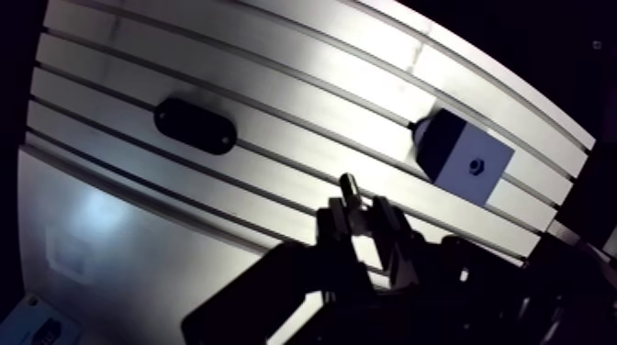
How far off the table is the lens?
The camera is at 397 millimetres.
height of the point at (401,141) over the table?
Its height is 0 millimetres.
